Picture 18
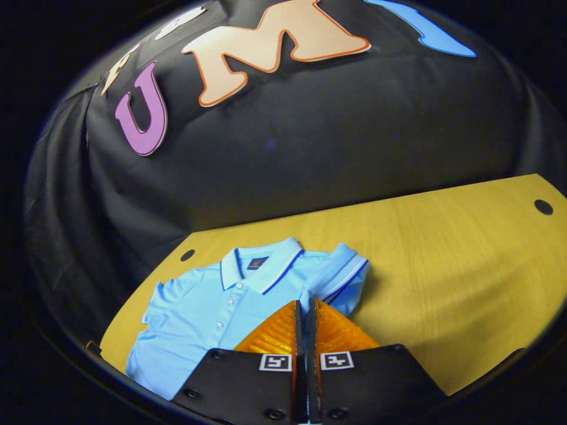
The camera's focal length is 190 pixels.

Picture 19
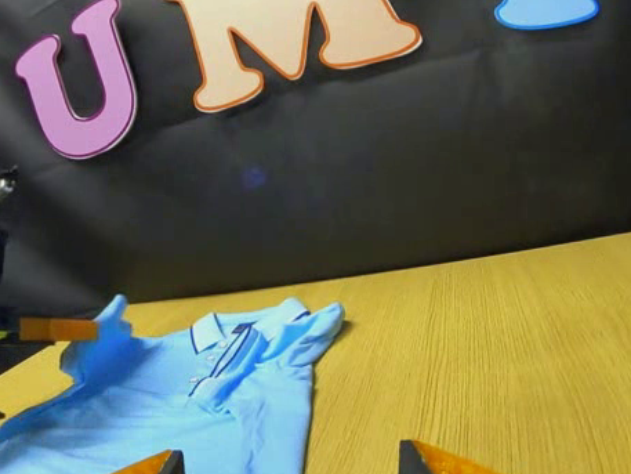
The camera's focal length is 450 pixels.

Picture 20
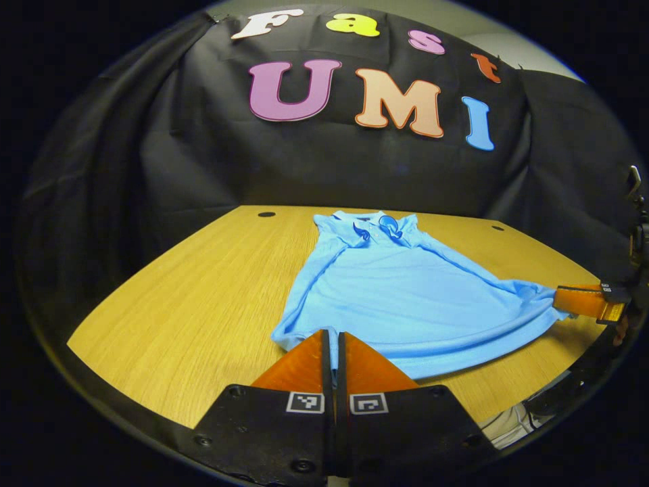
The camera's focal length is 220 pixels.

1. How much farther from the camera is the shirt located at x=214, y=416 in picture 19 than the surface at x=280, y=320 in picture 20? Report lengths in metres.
0.164
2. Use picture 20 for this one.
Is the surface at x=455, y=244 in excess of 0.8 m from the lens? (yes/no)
No.
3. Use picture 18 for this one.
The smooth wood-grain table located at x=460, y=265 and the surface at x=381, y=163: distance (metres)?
0.246
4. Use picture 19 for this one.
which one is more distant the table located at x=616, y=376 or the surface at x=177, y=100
surface at x=177, y=100
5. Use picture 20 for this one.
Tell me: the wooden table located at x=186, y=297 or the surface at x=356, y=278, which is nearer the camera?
wooden table located at x=186, y=297
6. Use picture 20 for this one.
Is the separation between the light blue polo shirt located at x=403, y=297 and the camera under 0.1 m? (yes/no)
No.
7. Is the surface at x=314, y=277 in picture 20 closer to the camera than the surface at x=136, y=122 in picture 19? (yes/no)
Yes.
